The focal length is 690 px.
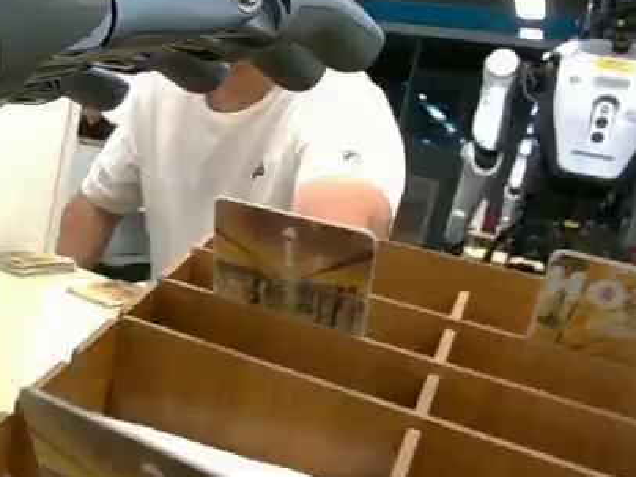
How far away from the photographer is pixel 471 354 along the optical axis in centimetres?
23.4

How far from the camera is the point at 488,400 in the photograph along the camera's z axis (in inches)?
8.30

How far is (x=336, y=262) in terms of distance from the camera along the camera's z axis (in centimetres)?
21.6

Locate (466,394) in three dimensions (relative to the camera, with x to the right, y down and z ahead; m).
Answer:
(0.043, 0.046, 0.213)

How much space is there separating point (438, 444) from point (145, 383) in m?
0.09

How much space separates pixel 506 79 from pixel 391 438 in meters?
2.03

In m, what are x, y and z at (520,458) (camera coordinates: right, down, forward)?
(0.050, 0.056, 0.186)

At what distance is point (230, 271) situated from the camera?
0.745 ft

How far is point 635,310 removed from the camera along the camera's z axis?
0.712ft

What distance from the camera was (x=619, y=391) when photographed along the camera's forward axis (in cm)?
22.5

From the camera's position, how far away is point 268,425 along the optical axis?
0.669ft

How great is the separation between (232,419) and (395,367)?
0.174 ft

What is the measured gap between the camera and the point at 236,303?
0.23 meters

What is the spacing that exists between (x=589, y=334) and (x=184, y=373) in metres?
0.12

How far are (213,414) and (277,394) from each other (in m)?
0.02

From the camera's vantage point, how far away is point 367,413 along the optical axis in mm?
196

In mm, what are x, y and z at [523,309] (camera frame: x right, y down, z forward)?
(72, 25, 260)
